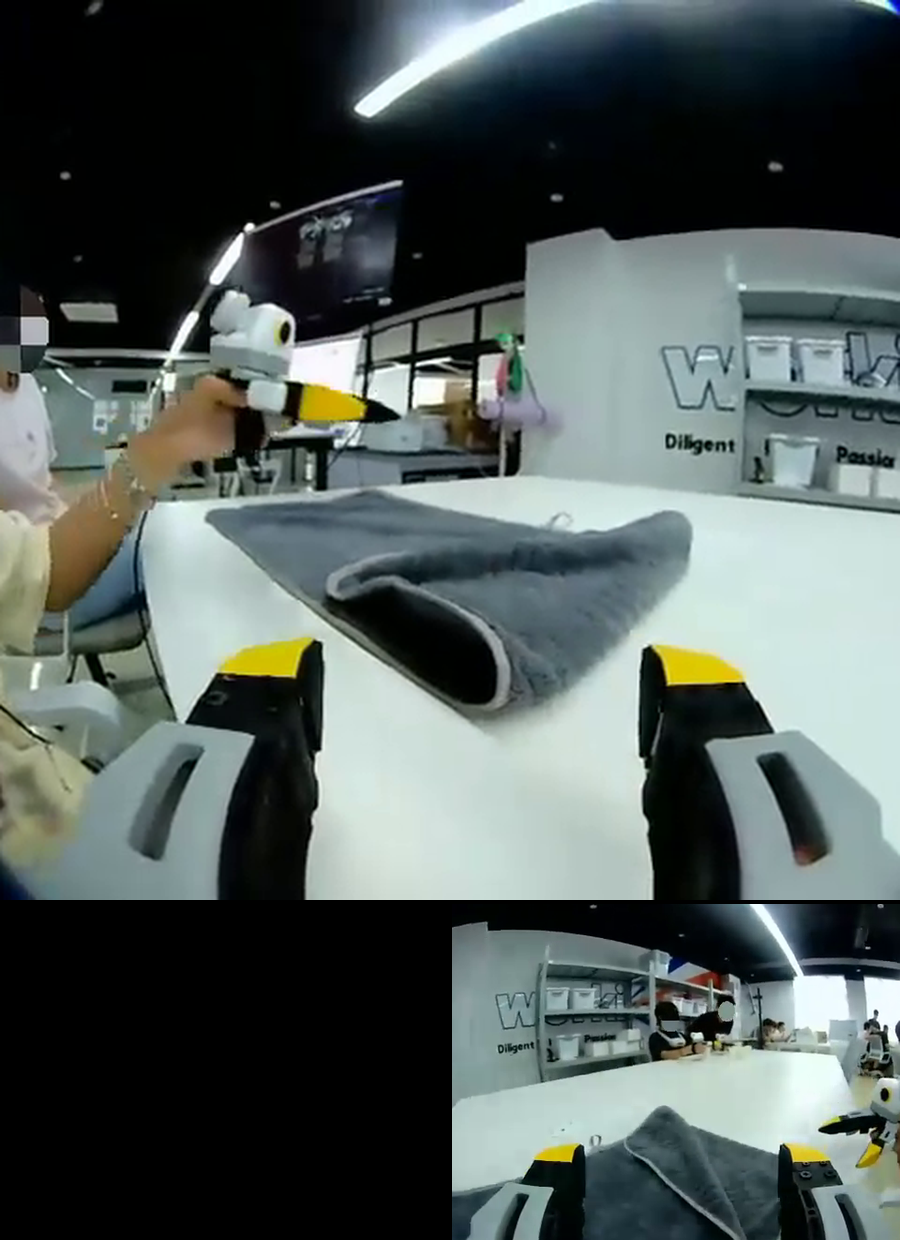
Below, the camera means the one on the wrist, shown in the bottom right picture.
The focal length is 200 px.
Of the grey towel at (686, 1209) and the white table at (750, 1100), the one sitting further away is the white table.
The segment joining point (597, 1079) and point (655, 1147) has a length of 686 millimeters.
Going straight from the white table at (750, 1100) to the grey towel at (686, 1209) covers 446 millimeters.
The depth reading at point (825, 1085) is 625 millimeters.
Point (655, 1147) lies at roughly 323 millimeters from the camera.
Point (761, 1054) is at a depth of 1563 millimeters.
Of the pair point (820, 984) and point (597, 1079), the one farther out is point (820, 984).
